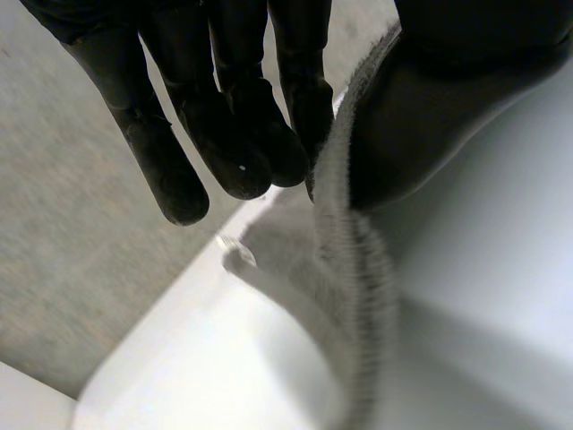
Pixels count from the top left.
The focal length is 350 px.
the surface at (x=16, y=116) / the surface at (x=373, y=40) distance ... 24.3 in
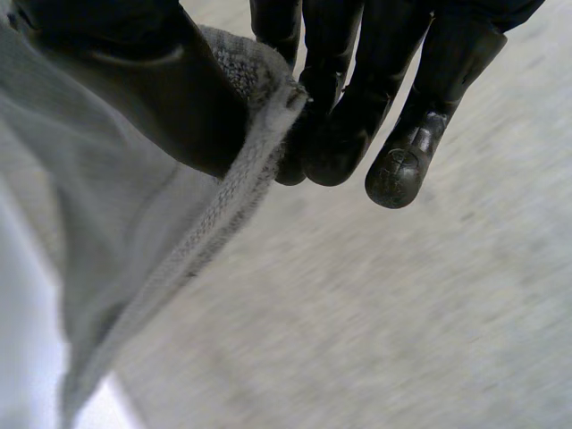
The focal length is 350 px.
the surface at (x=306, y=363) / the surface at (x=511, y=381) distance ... 11.6 in
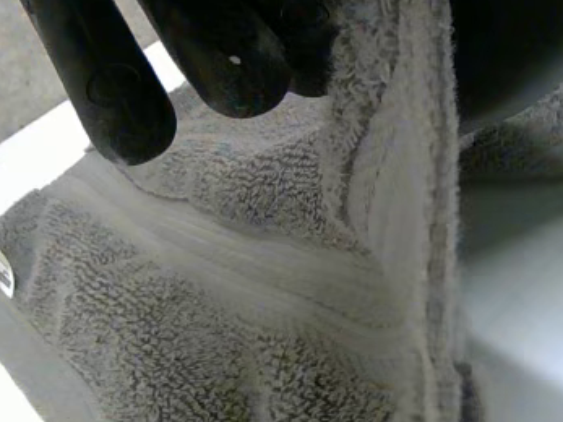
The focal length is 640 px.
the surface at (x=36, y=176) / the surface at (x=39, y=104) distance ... 4.9 in
